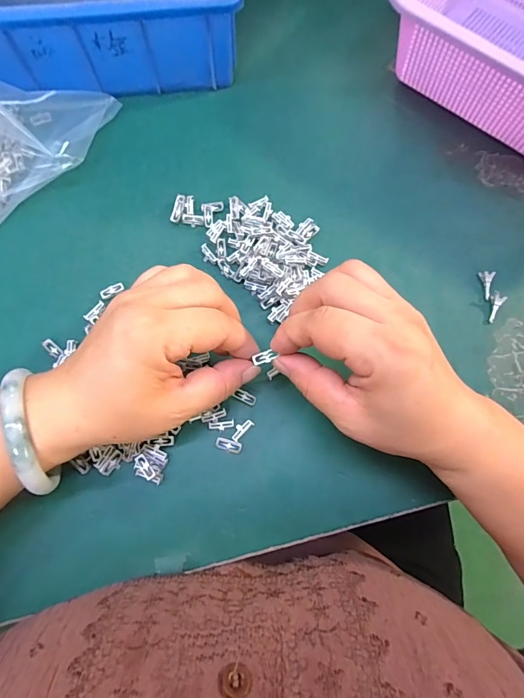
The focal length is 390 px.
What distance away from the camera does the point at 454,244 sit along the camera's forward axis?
0.972ft

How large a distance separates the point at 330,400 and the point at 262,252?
130 mm

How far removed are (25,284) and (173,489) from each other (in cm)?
18.1

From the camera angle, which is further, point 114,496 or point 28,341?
point 28,341

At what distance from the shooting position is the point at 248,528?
0.780ft

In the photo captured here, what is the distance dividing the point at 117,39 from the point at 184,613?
1.241 feet

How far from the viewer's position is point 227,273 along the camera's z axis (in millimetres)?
283

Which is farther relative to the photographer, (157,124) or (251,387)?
(157,124)

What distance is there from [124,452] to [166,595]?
0.273ft

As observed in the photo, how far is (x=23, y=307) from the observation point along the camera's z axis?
0.28m

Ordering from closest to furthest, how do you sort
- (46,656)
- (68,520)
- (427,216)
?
(46,656) < (68,520) < (427,216)

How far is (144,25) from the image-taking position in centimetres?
27.8

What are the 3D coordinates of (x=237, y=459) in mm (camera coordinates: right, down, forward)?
(-16, 71, 249)

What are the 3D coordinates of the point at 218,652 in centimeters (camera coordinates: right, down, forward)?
(-2.0, 13.8, 17.6)

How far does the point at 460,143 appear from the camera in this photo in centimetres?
32.3

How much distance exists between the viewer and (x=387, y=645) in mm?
177

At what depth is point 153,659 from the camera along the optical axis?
6.77 inches

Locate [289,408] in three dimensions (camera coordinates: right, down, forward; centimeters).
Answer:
(1.8, 4.0, 25.8)

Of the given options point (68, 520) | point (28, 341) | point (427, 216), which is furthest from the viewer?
point (427, 216)

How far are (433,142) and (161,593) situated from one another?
379 mm

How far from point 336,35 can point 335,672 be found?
1.535ft

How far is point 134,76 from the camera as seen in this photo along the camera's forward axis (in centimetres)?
31.4

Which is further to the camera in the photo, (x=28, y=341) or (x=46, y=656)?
(x=28, y=341)
